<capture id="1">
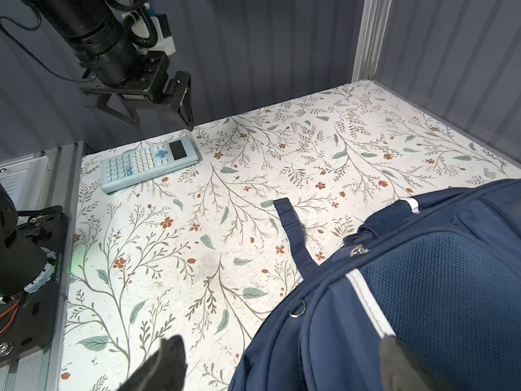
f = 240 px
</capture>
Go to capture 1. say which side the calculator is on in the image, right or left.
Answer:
Left
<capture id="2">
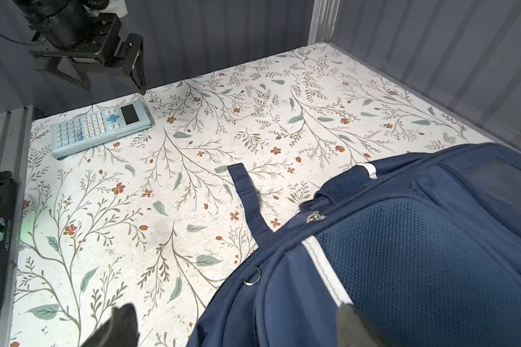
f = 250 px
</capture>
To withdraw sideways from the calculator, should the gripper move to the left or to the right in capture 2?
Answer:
Right
